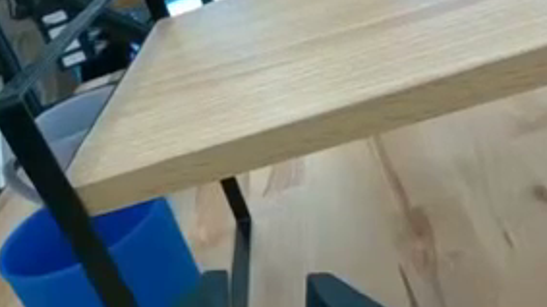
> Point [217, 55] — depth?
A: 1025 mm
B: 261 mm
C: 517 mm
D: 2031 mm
B: 261 mm
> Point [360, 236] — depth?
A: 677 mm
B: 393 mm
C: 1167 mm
B: 393 mm
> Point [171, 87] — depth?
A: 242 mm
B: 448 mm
A: 242 mm
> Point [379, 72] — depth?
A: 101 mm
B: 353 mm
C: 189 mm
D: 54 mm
C: 189 mm
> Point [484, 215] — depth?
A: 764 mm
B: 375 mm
B: 375 mm
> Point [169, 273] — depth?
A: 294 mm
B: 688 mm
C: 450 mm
A: 294 mm
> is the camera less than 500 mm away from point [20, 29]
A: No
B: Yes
A: No
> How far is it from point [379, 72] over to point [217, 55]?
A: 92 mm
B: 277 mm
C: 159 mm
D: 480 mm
A: 92 mm
